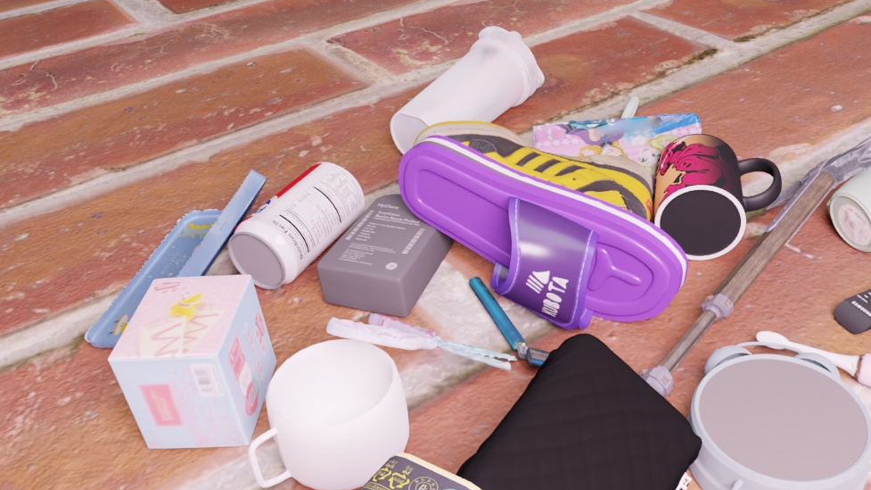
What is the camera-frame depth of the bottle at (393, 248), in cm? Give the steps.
Edges: (407, 207), (326, 302)
True size across the view ≈ 11.8 cm
Apparent size = √((407 - 326)² + (302 - 207)²) = 125 px
Focal length ≈ 820 px
Distance = focal length · true size / apparent size = 820 · 11.8 / 125 = 77.4 cm
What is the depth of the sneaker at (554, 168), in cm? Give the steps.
Edges: (425, 128), (653, 206)
True size across the view ≈ 22.4 cm
Apparent size = √((653 - 425)² + (206 - 128)²) = 241 px
Distance = focal length · true size / apparent size = 820 · 22.4 / 241 = 76.2 cm
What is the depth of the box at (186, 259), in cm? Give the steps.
Edges: (254, 170), (108, 347)
True size across the view ≈ 21.5 cm
Apparent size = √((254 - 108)² + (347 - 170)²) = 229 px
Distance = focal length · true size / apparent size = 820 · 21.5 / 229 = 77.0 cm
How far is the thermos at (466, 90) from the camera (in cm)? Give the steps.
Edges: (401, 152), (521, 36)
True size across the view ≈ 20.1 cm
Apparent size = √((521 - 401)² + (152 - 36)²) = 167 px
Distance = focal length · true size / apparent size = 820 · 20.1 / 167 = 98.7 cm
